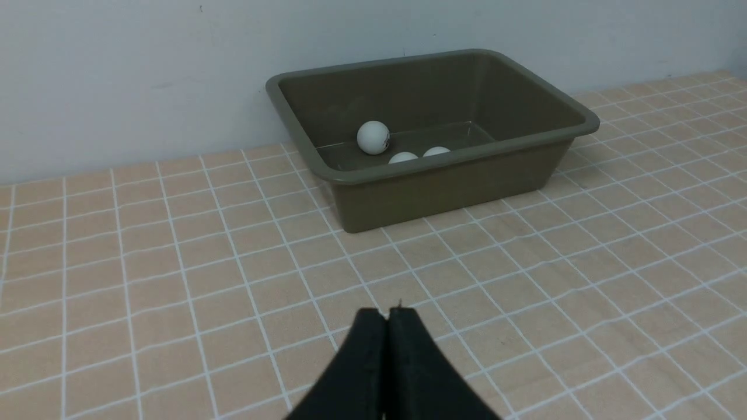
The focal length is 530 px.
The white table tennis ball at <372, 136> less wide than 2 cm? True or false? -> false
